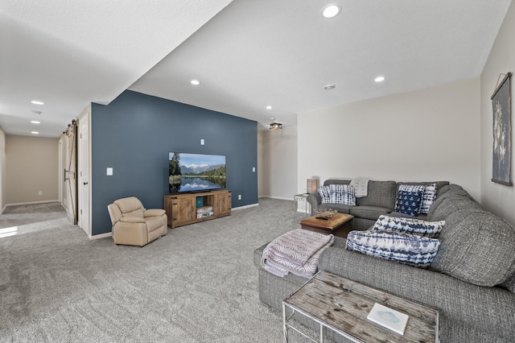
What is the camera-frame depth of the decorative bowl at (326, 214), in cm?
310.7
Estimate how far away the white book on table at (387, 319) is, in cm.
92.6
